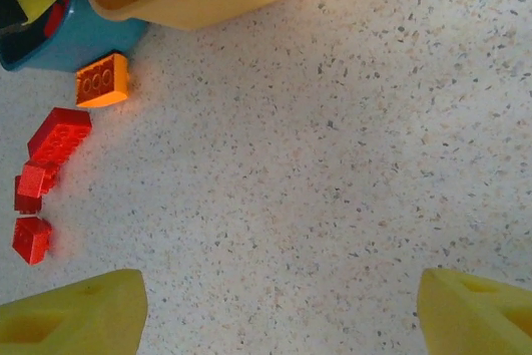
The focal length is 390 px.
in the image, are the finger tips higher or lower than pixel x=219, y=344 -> higher
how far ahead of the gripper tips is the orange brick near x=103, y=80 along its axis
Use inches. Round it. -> 9 inches
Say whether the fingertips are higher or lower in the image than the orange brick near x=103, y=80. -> lower
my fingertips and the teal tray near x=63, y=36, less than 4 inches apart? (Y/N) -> N
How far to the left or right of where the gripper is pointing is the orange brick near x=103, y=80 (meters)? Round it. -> 0.14 meters to the left
